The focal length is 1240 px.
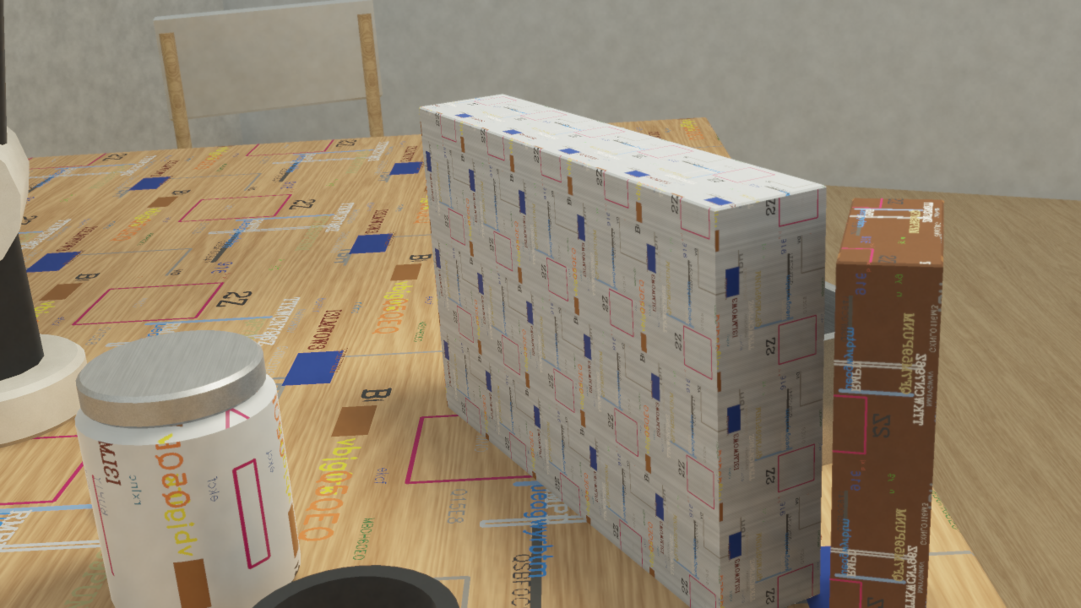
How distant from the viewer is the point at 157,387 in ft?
1.746

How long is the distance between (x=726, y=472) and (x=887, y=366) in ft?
0.309

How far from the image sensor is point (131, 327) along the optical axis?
0.957 meters

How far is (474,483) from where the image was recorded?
680 millimetres

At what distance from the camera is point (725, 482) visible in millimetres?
512

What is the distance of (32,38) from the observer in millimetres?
4276

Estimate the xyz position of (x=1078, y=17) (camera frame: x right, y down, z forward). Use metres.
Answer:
(1.584, -0.844, 3.646)

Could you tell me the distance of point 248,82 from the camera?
242.9 cm

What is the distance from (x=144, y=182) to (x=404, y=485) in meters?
0.865

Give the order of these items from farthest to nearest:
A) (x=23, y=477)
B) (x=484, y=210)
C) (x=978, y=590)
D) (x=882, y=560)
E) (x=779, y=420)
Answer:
(x=23, y=477) → (x=484, y=210) → (x=978, y=590) → (x=779, y=420) → (x=882, y=560)

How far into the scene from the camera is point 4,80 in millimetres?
753

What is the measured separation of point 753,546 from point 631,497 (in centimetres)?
7.2

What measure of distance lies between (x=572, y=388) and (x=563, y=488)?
0.065 m

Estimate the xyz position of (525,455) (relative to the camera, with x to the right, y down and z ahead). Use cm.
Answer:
(-0.8, 8.4, 68.3)

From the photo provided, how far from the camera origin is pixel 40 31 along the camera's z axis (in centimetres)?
430.4

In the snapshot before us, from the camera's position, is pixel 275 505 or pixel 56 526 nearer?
pixel 275 505

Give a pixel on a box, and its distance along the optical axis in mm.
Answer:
(638, 338), 544 mm

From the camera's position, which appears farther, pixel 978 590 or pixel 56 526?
pixel 56 526
